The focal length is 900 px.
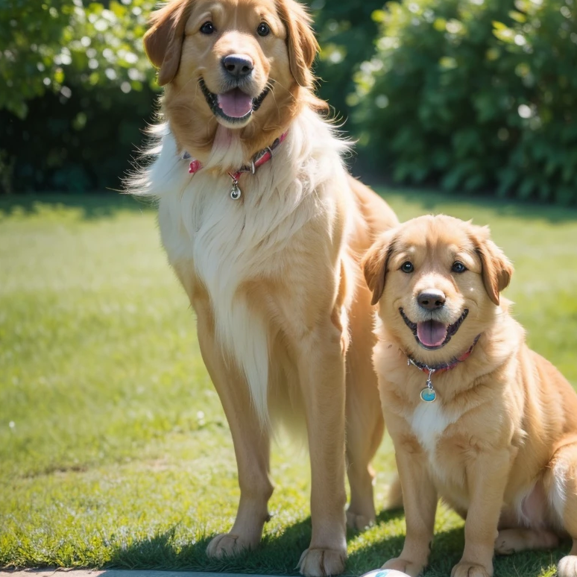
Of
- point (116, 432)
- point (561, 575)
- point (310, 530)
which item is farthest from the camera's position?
point (116, 432)

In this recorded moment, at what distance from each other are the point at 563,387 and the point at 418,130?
11871 mm

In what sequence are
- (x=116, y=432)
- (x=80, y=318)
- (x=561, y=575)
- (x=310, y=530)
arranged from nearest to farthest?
(x=561, y=575), (x=310, y=530), (x=116, y=432), (x=80, y=318)

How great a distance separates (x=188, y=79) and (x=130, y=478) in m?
2.67

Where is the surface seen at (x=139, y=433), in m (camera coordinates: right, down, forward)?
(-1.06, 1.03, 6.38)

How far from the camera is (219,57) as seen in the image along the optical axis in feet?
12.1

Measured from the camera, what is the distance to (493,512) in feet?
12.3

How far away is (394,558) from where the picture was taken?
387cm

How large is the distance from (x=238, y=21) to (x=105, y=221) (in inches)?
383

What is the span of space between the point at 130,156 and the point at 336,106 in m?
4.98

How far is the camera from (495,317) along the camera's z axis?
391 centimetres

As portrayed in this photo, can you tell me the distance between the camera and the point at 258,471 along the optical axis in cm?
427

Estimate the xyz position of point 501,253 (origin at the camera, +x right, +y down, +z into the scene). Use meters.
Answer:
(0.93, -0.15, 3.91)

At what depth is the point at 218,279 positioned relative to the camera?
3910 millimetres

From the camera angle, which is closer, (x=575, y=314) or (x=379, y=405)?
(x=379, y=405)

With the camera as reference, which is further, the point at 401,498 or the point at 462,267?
the point at 401,498

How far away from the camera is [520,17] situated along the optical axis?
40.5ft

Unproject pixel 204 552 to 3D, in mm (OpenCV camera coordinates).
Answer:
(-383, 1203, 4084)

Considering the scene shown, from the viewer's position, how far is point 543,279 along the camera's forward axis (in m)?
9.98

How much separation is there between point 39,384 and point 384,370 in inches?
162

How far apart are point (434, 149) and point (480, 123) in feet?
3.63

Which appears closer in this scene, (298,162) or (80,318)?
(298,162)

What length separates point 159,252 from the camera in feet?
37.7
